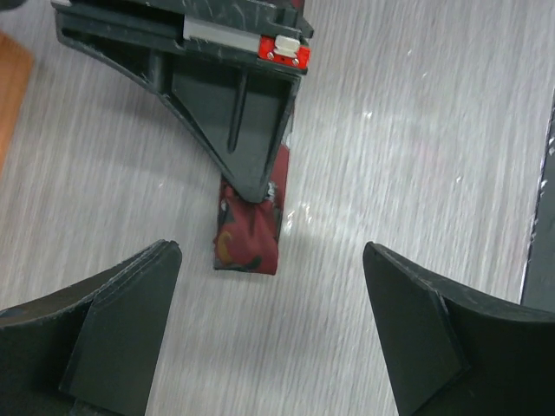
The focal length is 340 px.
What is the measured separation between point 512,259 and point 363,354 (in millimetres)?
119

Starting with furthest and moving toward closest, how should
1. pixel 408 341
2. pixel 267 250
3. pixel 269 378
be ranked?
pixel 269 378
pixel 267 250
pixel 408 341

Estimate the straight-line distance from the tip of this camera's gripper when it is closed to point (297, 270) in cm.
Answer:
7.4

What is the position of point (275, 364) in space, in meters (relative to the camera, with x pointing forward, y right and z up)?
(0.214, -0.002, -0.098)

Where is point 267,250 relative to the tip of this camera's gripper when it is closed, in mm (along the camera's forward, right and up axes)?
(44, -3, -5)

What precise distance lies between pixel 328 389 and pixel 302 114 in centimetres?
17.8

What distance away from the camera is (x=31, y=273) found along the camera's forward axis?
0.690ft

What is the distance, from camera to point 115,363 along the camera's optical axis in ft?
0.303

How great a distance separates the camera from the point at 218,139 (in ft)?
0.561

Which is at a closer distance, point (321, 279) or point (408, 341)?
point (408, 341)

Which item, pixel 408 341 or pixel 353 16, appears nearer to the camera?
pixel 408 341

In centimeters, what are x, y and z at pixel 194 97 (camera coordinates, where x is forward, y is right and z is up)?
(15.9, -3.9, 5.3)

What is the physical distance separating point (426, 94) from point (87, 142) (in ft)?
0.747

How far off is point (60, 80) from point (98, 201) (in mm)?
84

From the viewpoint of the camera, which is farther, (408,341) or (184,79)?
(184,79)

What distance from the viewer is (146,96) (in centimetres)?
22.1

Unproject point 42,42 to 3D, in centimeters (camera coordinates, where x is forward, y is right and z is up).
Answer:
(22.0, -15.4, 10.9)

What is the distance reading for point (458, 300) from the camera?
84 mm

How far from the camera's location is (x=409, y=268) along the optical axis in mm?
111

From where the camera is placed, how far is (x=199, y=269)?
21.6 centimetres

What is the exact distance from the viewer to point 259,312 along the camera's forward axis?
216mm

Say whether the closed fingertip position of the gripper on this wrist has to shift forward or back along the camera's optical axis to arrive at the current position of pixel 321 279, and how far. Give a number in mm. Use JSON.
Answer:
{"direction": "forward", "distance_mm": 70}

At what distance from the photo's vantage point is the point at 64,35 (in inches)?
5.23

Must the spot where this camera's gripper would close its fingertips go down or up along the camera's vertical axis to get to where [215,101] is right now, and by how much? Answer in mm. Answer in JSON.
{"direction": "up", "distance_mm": 69}

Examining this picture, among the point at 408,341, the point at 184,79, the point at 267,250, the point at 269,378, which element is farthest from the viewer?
the point at 269,378

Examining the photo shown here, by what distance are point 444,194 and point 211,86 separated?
0.166 metres

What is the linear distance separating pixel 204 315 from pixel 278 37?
164mm
